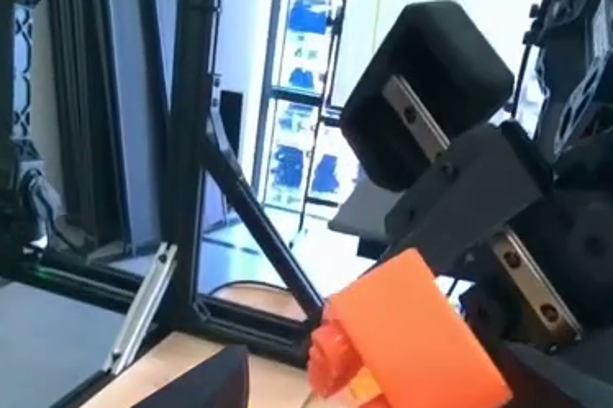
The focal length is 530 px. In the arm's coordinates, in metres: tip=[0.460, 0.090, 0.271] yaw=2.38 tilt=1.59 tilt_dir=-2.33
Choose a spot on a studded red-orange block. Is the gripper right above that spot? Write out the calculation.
Studded red-orange block: at (392, 331)
Going straight down, the gripper lands at: (380, 364)
Error right in the image ≈ -0.001 m
Error up in the image ≈ -0.006 m, ignoring height (the point only appears above the landing spot because of the viewpoint)
Image right, in the arm's axes = (cos(yaw), sin(yaw)) = (cos(2.38), sin(2.38)) = (-0.724, 0.690)
Image up, in the arm's axes = (-sin(yaw), cos(yaw)) = (-0.690, -0.724)
Move = error right × image right + error up × image up = -0.001 × (-0.724, 0.690) + (-0.006) × (-0.690, -0.724) = (0.005, 0.004) m
Goal = tip + move = (0.460, 0.090) + (0.005, 0.004) = (0.465, 0.094) m
Length of the move = √(0.005² + 0.004²) = 0.006 m
Lined up (within 0.02 m)? 0.006 < 0.02, so yes
